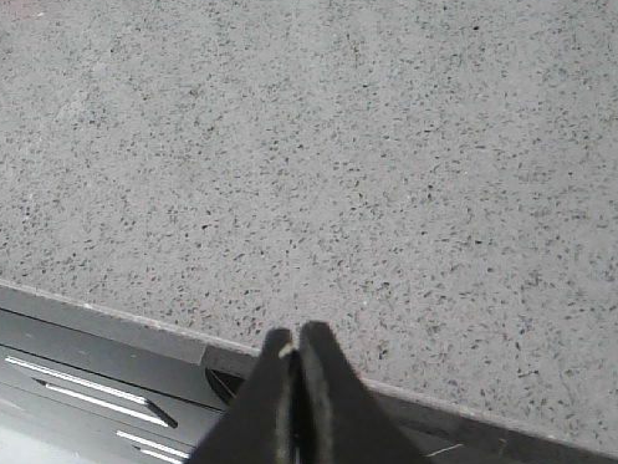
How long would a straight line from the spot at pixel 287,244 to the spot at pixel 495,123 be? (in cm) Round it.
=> 12
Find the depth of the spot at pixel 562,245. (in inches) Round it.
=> 10
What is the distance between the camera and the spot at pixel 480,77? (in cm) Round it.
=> 33
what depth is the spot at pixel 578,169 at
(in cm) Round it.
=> 28
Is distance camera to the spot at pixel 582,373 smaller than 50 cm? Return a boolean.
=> True
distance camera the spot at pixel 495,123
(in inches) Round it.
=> 12
